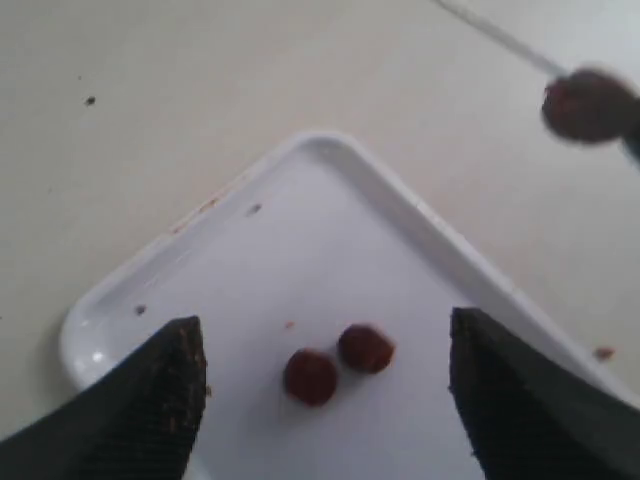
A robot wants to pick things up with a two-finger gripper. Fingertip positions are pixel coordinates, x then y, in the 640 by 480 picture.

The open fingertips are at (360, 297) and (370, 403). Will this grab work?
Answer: Yes

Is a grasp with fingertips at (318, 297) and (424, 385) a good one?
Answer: Yes

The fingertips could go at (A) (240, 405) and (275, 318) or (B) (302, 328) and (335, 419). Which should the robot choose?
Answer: B

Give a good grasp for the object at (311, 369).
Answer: [[292, 329], [327, 426]]

